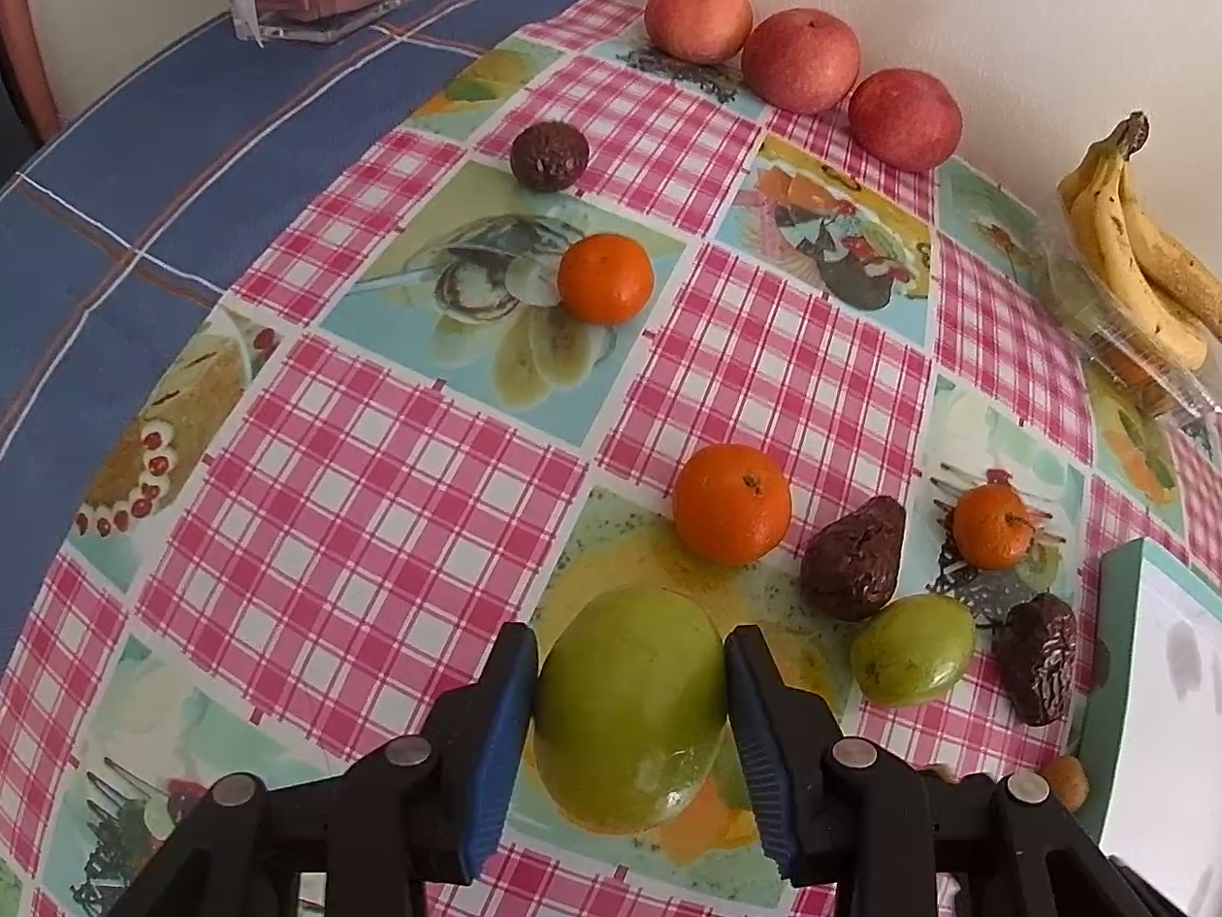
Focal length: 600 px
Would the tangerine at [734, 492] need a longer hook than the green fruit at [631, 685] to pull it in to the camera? Yes.
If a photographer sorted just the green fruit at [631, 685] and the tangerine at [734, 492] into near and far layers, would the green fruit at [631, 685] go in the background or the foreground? The foreground.
